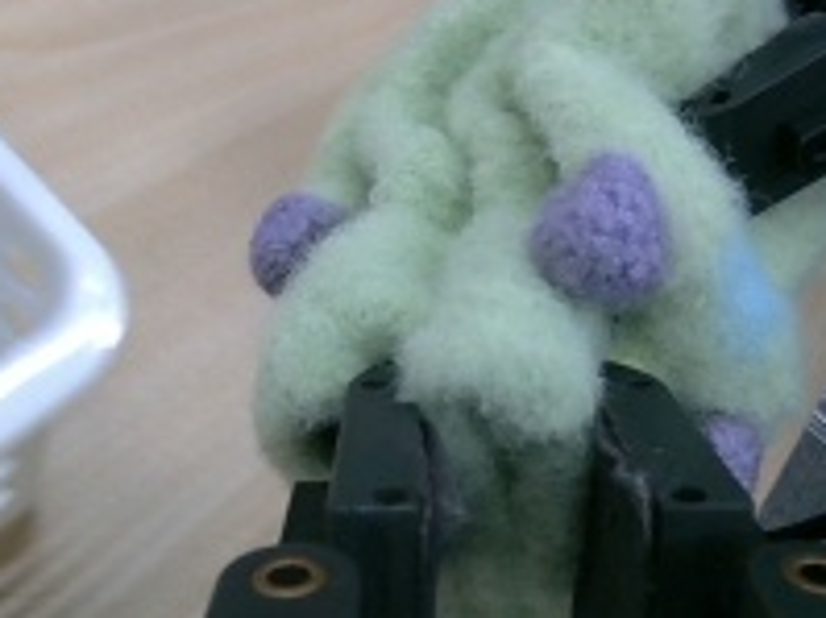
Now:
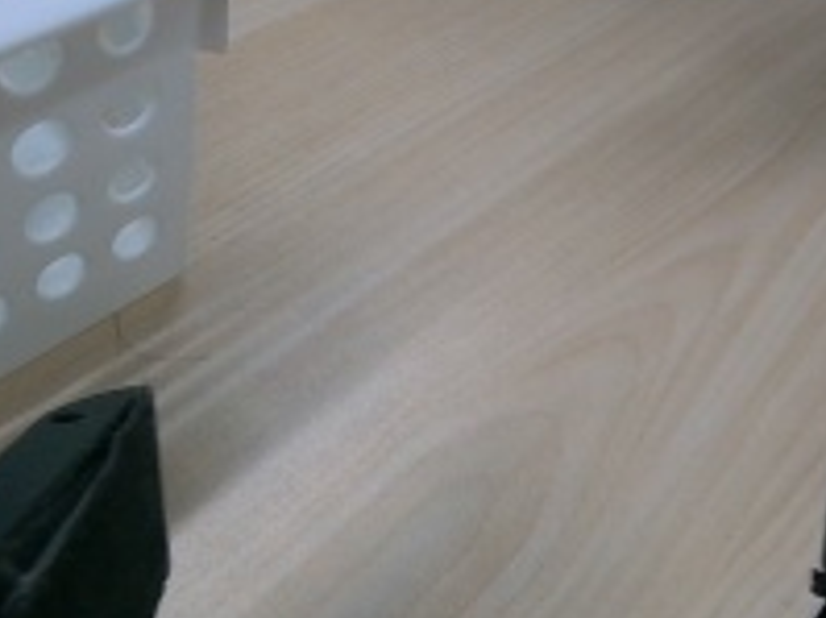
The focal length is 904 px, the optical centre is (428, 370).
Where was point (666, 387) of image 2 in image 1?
hidden
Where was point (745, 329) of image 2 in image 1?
hidden
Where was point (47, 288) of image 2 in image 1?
out of view
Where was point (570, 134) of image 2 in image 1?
hidden
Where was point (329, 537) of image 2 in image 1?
out of view
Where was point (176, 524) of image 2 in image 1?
out of view
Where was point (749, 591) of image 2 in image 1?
out of view
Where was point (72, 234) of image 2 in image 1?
out of view
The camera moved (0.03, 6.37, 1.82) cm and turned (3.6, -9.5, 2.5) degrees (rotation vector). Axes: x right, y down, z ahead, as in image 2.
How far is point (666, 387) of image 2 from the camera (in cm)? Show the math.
Same point in image 1: hidden, so can't triangulate
Depth by eye ≈ 20.0 cm
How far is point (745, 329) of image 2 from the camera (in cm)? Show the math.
Same point in image 1: hidden, so can't triangulate
Depth by eye ≈ 21.6 cm
